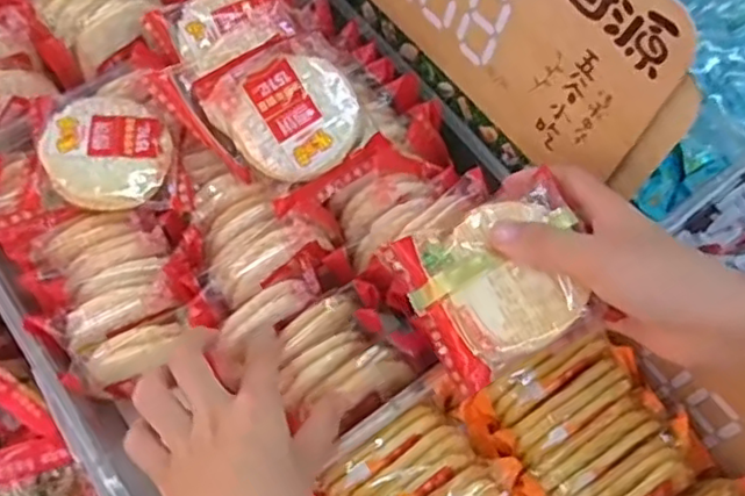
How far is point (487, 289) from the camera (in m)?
0.355
